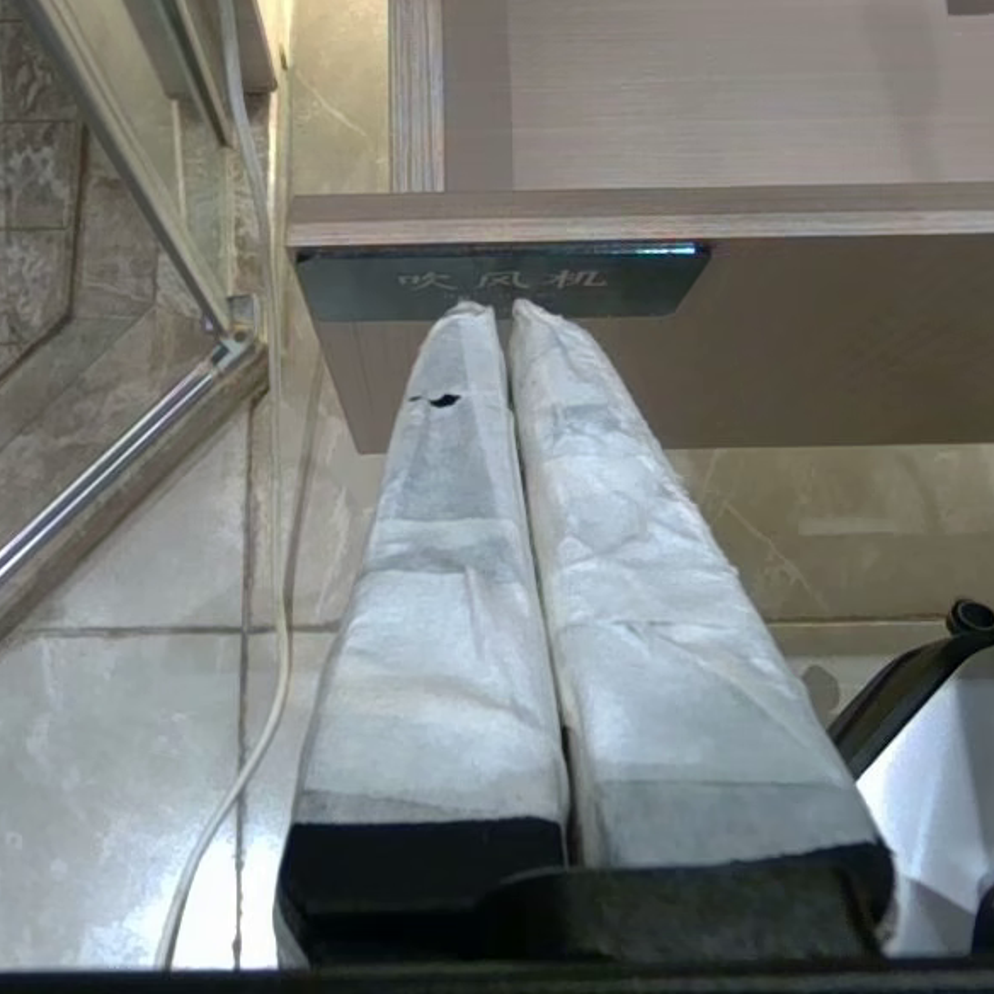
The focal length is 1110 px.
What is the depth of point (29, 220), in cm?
68.5
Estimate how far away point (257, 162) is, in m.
0.686
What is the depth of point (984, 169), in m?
0.454
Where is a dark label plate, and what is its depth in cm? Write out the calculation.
Position in the image: (588, 281)
Opposite edges: (304, 286), (697, 278)
Size in pixels = sqrt((697 - 304)^2 + (286 - 278)^2) = 393 px
Real size: about 9.7 cm
Distance = focal length * real size / size in pixels = 1110 * 9.7 / 393 = 27.4 cm
